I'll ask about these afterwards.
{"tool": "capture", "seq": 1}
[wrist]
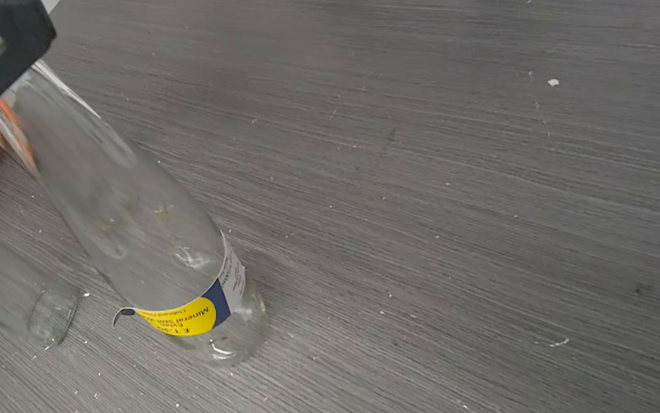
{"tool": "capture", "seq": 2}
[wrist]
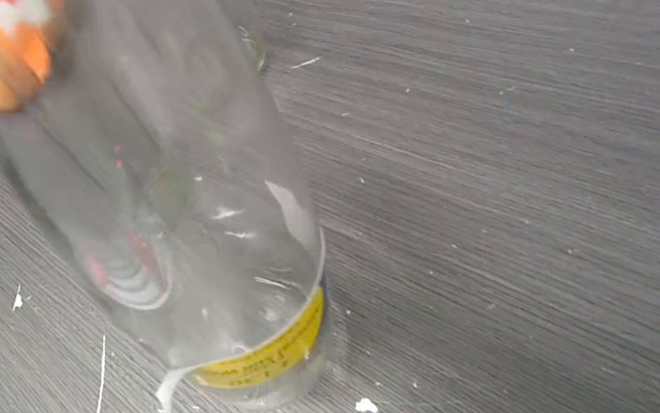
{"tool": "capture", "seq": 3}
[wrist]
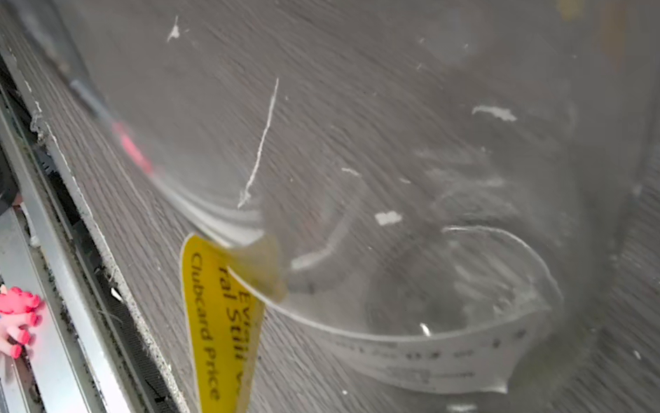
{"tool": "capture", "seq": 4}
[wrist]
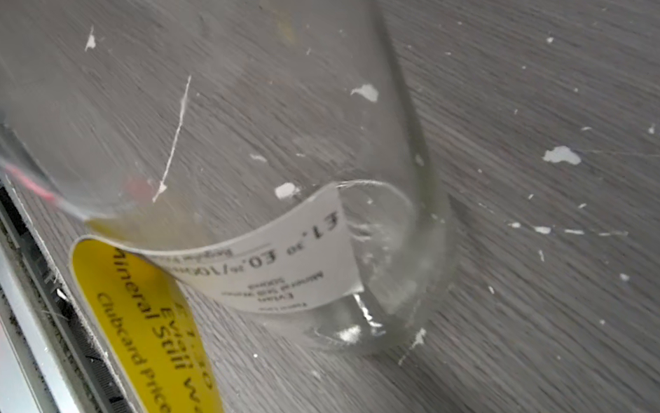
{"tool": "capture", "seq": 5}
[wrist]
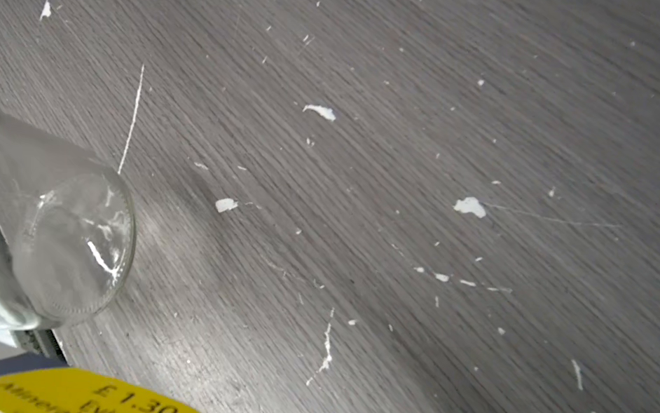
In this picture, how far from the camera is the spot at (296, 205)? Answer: The camera is 21.4 cm from the spot at (296, 205).
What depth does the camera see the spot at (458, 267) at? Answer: Approximately 19.6 cm.
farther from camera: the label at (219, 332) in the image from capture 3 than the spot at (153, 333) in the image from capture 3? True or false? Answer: False
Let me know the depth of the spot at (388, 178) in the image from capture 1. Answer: Somewhere near 43.1 cm.
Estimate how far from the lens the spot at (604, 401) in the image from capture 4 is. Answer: It's about 16.4 cm away.
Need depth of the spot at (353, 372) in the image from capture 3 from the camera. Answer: Depth: 18.0 cm.
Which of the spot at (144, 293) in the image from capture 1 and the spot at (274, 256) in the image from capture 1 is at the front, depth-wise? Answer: The spot at (144, 293) in the image from capture 1 is the nearer one.
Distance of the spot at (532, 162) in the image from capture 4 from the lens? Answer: The spot at (532, 162) in the image from capture 4 sits about 19.8 cm away.
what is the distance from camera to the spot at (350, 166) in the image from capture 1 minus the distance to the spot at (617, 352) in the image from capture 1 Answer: About 11.2 cm further away.
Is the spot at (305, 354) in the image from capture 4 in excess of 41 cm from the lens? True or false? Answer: False
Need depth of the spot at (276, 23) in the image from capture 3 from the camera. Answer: The depth is 26.6 cm.
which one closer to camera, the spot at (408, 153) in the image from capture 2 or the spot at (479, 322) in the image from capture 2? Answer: Closer: the spot at (479, 322) in the image from capture 2
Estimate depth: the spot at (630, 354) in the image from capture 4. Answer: 16.8 cm from the camera.
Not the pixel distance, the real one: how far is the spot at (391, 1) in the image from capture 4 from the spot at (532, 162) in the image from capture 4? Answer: That's roughly 10.0 cm.
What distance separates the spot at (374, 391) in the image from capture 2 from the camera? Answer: 25.7 cm from the camera.
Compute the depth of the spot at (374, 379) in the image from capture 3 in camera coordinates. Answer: Its depth is about 17.7 cm.
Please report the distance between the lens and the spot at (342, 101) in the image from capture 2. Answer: About 35.3 cm.
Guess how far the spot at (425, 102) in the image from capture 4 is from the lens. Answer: Maybe 21.8 cm.
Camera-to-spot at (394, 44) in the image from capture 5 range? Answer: 22.5 cm from the camera.
